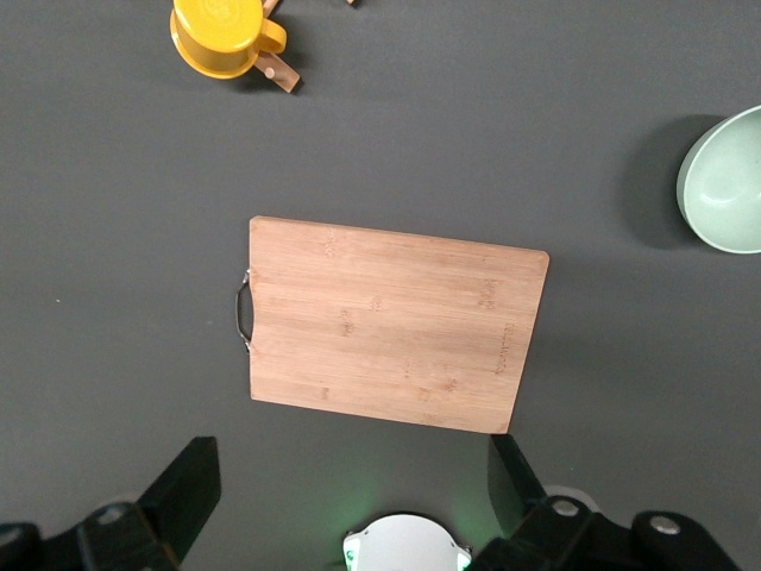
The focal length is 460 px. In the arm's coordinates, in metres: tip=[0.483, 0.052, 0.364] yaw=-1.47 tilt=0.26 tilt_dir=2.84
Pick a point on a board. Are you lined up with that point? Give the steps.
Board: pixel (392, 340)
Going straight down, the gripper lands at: (408, 240)
Error right in the picture ≈ -0.017 m
Error up in the picture ≈ -0.122 m
Picture right, in the arm's axes = (cos(yaw), sin(yaw)) = (cos(-1.47), sin(-1.47)) = (0.101, -0.995)
Picture up, in the arm's axes = (-sin(yaw), cos(yaw)) = (0.995, 0.101)
Move = error right × picture right + error up × picture up = -0.017 × (0.101, -0.995) + (-0.122) × (0.995, 0.101) = (-0.123, 0.005) m
New position = tip + move = (0.483, 0.052) + (-0.123, 0.005) = (0.360, 0.057) m
Distance to move = √((-0.123)² + 0.005²) = 0.123 m
Lined up (within 0.02 m)? 0.123 ≥ 0.02, so no
